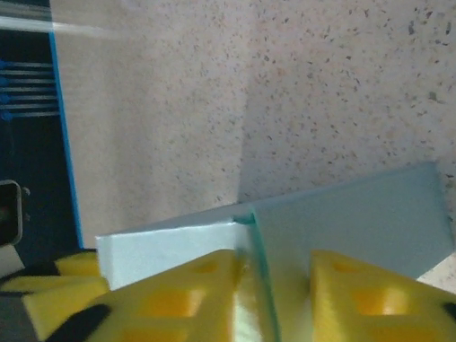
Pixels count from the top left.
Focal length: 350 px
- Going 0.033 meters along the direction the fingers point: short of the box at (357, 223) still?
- no
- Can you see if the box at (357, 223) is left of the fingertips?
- no
